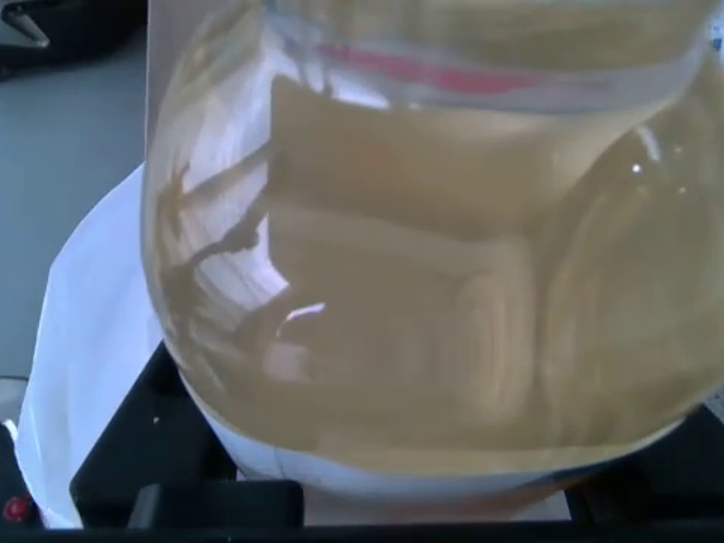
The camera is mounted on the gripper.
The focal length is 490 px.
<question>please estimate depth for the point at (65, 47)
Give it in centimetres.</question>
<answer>133.8cm</answer>
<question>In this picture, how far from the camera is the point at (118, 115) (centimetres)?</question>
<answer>125.8cm</answer>
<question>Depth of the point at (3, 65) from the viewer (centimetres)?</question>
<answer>129.0cm</answer>
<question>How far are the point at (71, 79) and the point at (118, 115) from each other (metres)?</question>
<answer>0.219m</answer>
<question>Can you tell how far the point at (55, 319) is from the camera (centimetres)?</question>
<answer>17.3cm</answer>
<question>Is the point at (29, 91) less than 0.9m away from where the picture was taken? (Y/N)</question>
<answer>N</answer>
